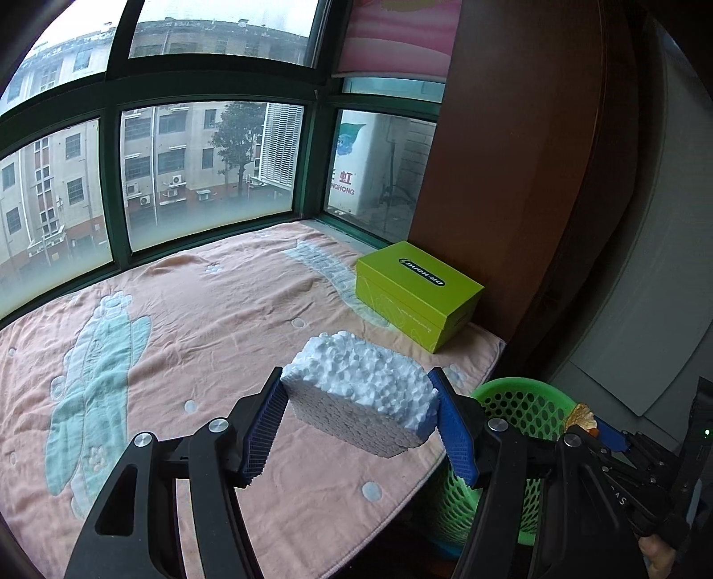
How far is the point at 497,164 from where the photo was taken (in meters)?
0.401

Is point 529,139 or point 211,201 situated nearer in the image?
point 529,139

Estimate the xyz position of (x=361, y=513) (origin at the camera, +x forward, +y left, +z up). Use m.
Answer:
(0.233, -0.006, -0.226)

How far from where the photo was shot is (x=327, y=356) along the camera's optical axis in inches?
4.12

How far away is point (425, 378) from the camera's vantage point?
10.2 centimetres

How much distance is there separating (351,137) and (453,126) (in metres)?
0.522

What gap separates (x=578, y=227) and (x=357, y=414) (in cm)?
80.6

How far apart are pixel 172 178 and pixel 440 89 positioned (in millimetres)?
716

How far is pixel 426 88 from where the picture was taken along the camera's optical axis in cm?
52.5

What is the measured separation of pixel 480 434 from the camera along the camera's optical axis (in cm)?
7.3

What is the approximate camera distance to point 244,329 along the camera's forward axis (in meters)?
0.436

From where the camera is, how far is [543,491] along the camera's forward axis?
54mm

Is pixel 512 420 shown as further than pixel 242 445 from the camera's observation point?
Yes

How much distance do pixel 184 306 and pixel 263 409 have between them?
0.475 meters

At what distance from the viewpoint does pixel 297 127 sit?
73.5 centimetres

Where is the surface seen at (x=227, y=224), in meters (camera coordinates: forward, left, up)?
(0.752, 0.395, 0.243)

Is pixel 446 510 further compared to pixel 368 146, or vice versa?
pixel 368 146
